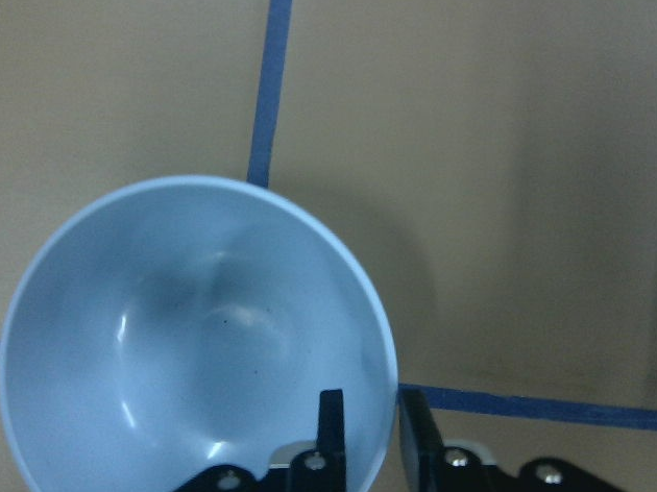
The distance between the lens and the blue bowl seen at (194,339) is 20 centimeters.
As for the surface at (150,218) and the surface at (300,111), the farther away is the surface at (300,111).
The distance from the blue bowl seen at (194,339) to the surface at (150,218) is 6 centimeters.
A string stretched from the surface at (386,10) to the surface at (300,111) would measure 6 centimeters.
Seen from the camera, the surface at (76,11) lies at a depth of 21 centimeters.
The depth of the surface at (396,404) is 16 centimeters.
